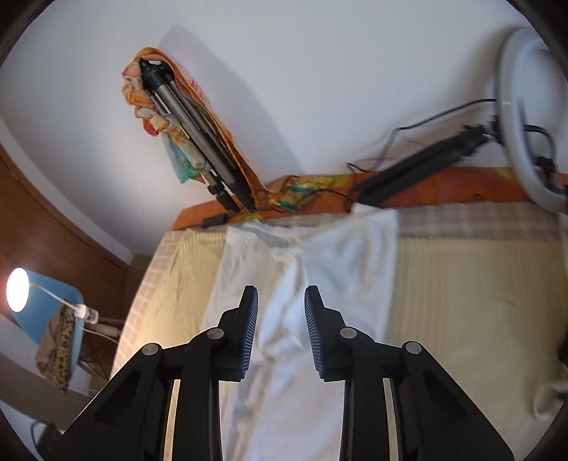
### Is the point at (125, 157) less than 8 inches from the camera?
no

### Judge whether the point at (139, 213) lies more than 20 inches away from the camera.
yes

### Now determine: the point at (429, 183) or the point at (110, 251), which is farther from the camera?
the point at (110, 251)

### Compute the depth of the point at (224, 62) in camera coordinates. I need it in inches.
8.3 inches

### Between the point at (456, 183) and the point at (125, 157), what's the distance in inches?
26.9 inches

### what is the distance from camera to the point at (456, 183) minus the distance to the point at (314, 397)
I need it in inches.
1.7 inches

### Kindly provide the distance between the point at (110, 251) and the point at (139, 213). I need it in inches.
32.9 inches

